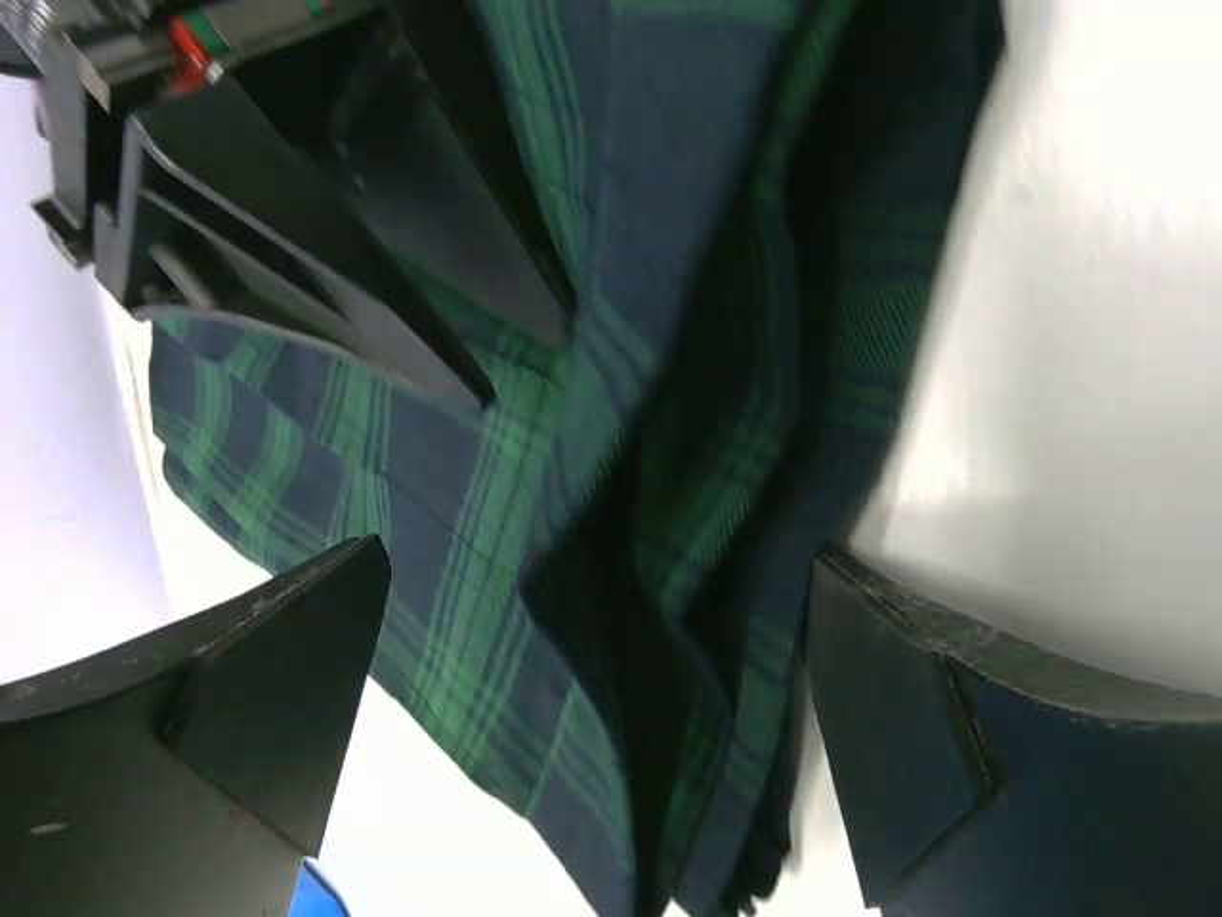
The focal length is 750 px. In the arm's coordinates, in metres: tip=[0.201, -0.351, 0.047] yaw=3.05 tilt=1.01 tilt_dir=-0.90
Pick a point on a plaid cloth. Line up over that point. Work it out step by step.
Plaid cloth: at (604, 539)
Where the gripper would land: (590, 549)
Gap right in the image ≈ -0.001 m
Gap up in the image ≈ 0.001 m
Image right, in the arm's axes = (cos(yaw), sin(yaw)) = (cos(3.05), sin(3.05)) = (-0.996, 0.091)
Image up, in the arm's axes = (-sin(yaw), cos(yaw)) = (-0.091, -0.996)
Move = gap right * image right + gap up * image up = -0.001 * (-0.996, 0.091) + 0.001 * (-0.091, -0.996) = (0.001, -0.001) m
New position = tip + move = (0.201, -0.351) + (0.001, -0.001) = (0.202, -0.352) m
Distance to move = sqrt(0.001^2 + (-0.001)^2) = 0.001 m
Already lined up (within 0.02 m)? 0.001 < 0.02, so yes
